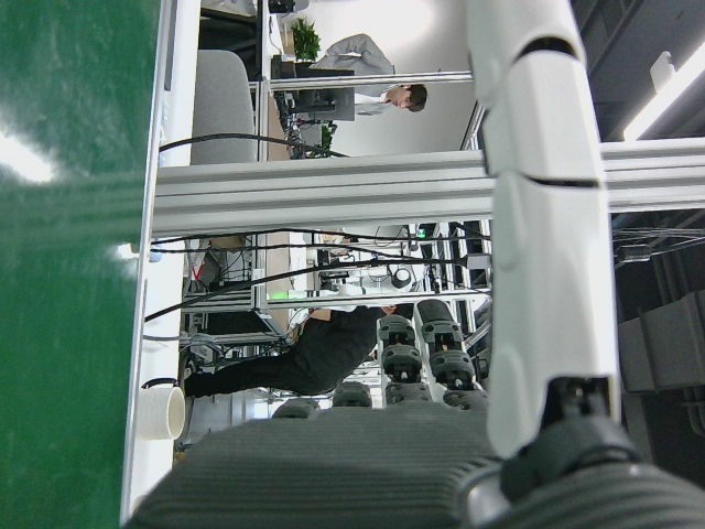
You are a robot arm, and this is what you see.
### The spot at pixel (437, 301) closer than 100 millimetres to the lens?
Nope.

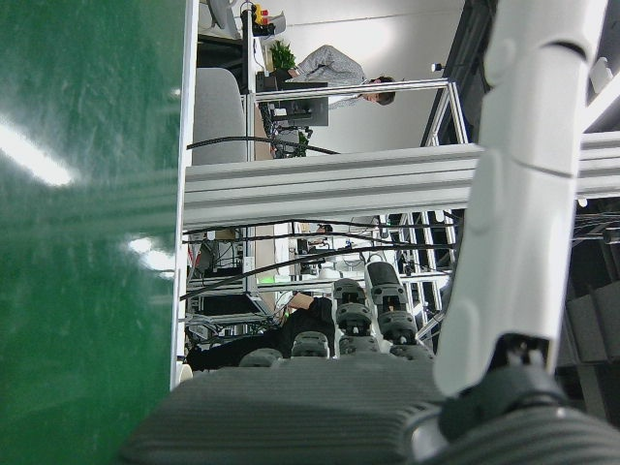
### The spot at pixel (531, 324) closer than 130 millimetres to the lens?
Yep.

